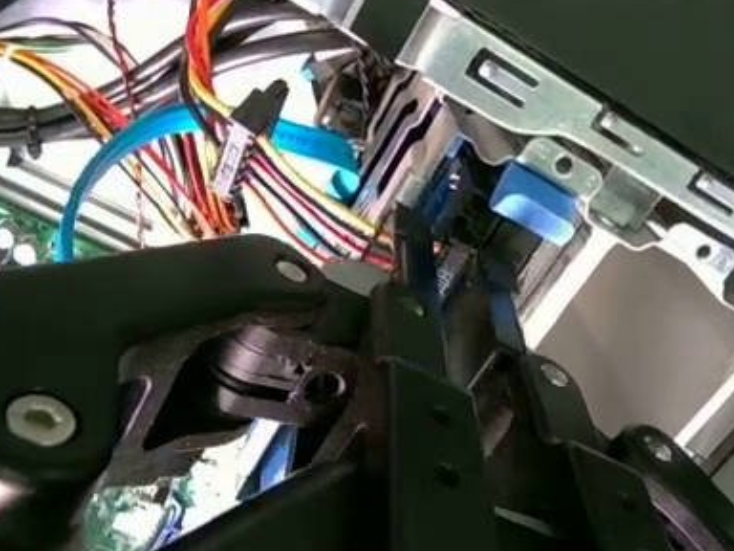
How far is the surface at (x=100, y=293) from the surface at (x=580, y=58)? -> 8.4 cm
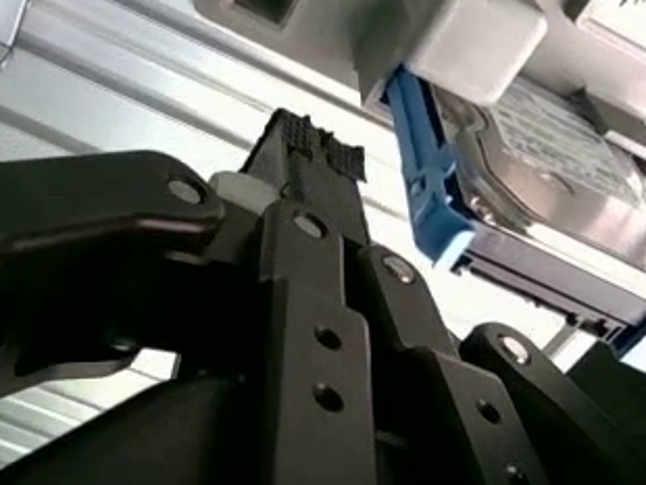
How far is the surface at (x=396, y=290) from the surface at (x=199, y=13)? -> 25.8 cm
